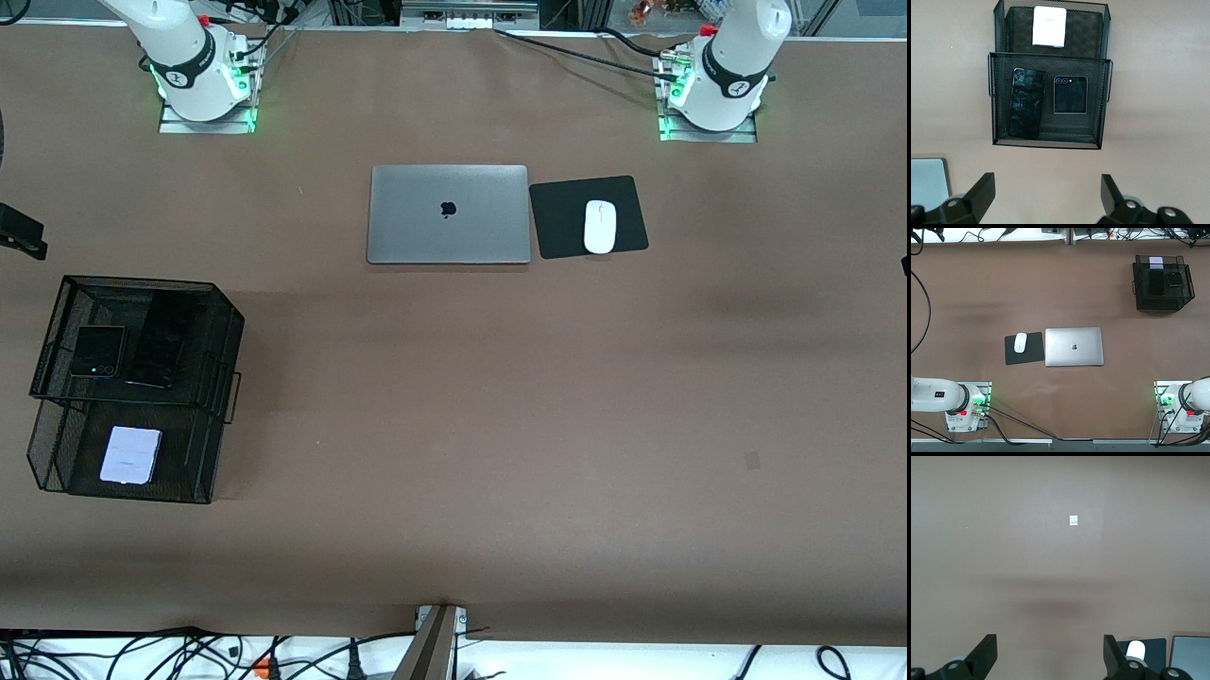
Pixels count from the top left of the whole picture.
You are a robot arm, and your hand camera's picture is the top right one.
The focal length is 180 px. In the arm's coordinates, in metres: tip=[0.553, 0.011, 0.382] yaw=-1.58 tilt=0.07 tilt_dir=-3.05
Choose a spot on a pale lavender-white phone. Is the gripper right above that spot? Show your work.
Pale lavender-white phone: at (1049, 26)
Where the gripper would land: (1055, 115)
Error right in the image ≈ -0.010 m
Error up in the image ≈ 0.211 m
Image right, in the arm's axes = (cos(yaw), sin(yaw)) = (cos(-1.58), sin(-1.58)) = (-0.009, -1.000)
Image up, in the arm's axes = (-sin(yaw), cos(yaw)) = (1.000, -0.009)
Move = error right * image right + error up * image up = -0.010 * (-0.009, -1.000) + 0.211 * (1.000, -0.009) = (0.211, 0.008) m
New position = tip + move = (0.553, 0.011) + (0.211, 0.008) = (0.764, 0.019) m
Distance to move = sqrt(0.211^2 + 0.008^2) = 0.211 m
Lined up (within 0.02 m)? 0.211 >= 0.02, so no
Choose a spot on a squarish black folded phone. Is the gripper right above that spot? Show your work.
Squarish black folded phone: at (1070, 94)
Where the gripper would land: (1055, 115)
Error right in the image ≈ 0.035 m
Error up in the image ≈ 0.053 m
Image right, in the arm's axes = (cos(yaw), sin(yaw)) = (cos(-1.58), sin(-1.58)) = (-0.009, -1.000)
Image up, in the arm's axes = (-sin(yaw), cos(yaw)) = (1.000, -0.009)
Move = error right * image right + error up * image up = 0.035 * (-0.009, -1.000) + 0.053 * (1.000, -0.009) = (0.053, -0.035) m
New position = tip + move = (0.553, 0.011) + (0.053, -0.035) = (0.606, -0.024) m
Distance to move = sqrt(0.053^2 + (-0.035)^2) = 0.064 m
Lined up (within 0.02 m)? 0.064 >= 0.02, so no
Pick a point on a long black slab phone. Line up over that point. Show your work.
Long black slab phone: at (1026, 102)
Where the gripper would land: (1055, 115)
Error right in the image ≈ -0.061 m
Error up in the image ≈ 0.037 m
Image right, in the arm's axes = (cos(yaw), sin(yaw)) = (cos(-1.58), sin(-1.58)) = (-0.009, -1.000)
Image up, in the arm's axes = (-sin(yaw), cos(yaw)) = (1.000, -0.009)
Move = error right * image right + error up * image up = -0.061 * (-0.009, -1.000) + 0.037 * (1.000, -0.009) = (0.038, 0.061) m
New position = tip + move = (0.553, 0.011) + (0.038, 0.061) = (0.591, 0.072) m
Distance to move = sqrt(0.038^2 + 0.061^2) = 0.072 m
Already lined up (within 0.02 m)? 0.072 >= 0.02, so no
